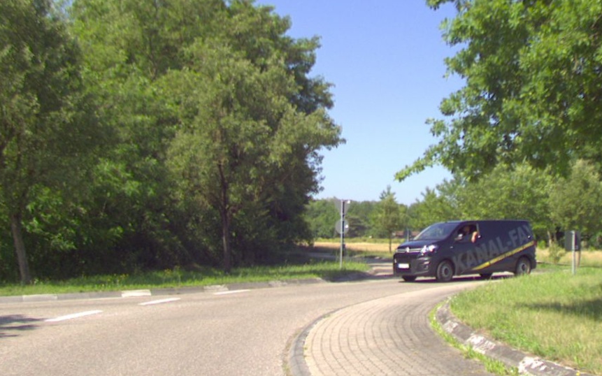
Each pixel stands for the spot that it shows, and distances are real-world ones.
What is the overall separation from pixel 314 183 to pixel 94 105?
7.14 metres

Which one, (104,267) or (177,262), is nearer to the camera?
(104,267)

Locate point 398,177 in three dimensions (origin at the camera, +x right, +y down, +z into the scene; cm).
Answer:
(143, -14, 1014)

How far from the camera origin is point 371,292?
726 inches

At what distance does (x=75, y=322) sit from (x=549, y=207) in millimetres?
37221

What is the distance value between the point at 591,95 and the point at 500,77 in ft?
3.97

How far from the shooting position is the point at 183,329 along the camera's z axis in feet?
36.4

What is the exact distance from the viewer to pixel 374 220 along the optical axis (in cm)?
6202

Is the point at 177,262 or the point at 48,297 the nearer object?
the point at 48,297

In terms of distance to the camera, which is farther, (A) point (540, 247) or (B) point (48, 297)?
(A) point (540, 247)

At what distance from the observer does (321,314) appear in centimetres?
1315

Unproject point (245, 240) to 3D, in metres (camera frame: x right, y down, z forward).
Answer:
(-2.30, 2.18, 29.26)

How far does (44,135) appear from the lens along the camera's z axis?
700 inches

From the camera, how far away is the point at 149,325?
38.6 feet

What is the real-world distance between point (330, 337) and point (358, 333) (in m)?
0.55

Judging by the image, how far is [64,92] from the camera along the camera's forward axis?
18767 mm

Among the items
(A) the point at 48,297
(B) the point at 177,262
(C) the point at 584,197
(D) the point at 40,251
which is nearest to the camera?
(A) the point at 48,297

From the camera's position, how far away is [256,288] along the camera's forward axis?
2013 centimetres

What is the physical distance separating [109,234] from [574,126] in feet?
65.4

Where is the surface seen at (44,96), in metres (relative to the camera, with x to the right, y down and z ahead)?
(-6.61, -2.29, 18.23)

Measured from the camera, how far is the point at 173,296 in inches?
719

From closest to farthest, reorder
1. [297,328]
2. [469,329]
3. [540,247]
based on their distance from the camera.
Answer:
[469,329] < [297,328] < [540,247]

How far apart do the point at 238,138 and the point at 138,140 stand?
3.81 m
